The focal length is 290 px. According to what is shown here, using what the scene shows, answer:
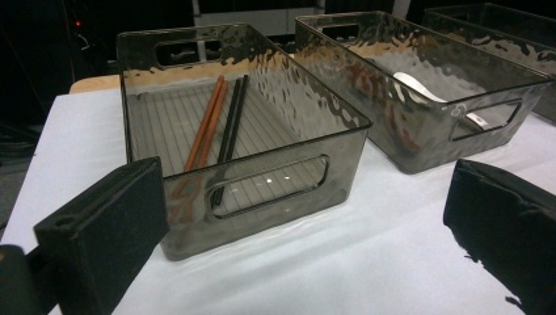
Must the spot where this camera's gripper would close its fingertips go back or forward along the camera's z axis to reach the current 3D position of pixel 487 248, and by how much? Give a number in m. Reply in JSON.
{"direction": "back", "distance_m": 0.039}

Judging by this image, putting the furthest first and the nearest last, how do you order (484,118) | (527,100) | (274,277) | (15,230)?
1. (484,118)
2. (527,100)
3. (15,230)
4. (274,277)

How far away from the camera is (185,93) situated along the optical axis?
0.371 m

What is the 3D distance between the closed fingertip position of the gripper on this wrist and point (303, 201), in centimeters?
10.3

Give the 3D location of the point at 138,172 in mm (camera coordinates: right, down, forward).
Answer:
(-36, 4, 73)

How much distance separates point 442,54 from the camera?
366 mm

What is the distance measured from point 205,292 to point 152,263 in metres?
0.044

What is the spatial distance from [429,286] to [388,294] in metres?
0.030

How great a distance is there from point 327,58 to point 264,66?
76 millimetres

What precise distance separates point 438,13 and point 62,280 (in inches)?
21.96

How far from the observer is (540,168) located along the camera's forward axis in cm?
28.5

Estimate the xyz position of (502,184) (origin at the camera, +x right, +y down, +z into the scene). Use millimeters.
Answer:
(56, 7, 70)

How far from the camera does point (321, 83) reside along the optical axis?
24.3cm

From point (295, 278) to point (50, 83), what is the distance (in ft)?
4.831

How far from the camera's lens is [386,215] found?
0.232 metres

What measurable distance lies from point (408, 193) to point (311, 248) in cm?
10.8

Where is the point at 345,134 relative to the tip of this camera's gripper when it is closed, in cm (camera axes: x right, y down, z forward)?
(3.4, -2.3, 7.2)

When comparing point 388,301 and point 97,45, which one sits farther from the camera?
point 97,45

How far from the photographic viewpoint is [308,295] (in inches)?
7.09

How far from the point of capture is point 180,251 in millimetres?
189

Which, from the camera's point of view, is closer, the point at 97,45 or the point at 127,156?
the point at 127,156

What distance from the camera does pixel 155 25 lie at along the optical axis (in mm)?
1459

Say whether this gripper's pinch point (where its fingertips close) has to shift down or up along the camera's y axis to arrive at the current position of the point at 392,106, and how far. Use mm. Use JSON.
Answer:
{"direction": "up", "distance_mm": 55}

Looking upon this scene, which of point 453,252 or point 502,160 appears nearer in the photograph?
point 453,252

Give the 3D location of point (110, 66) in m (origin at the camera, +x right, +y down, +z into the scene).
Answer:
(-1.043, -0.572, 1.761)

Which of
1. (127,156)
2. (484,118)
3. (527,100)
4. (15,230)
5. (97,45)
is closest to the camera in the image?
(127,156)

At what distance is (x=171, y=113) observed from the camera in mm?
334
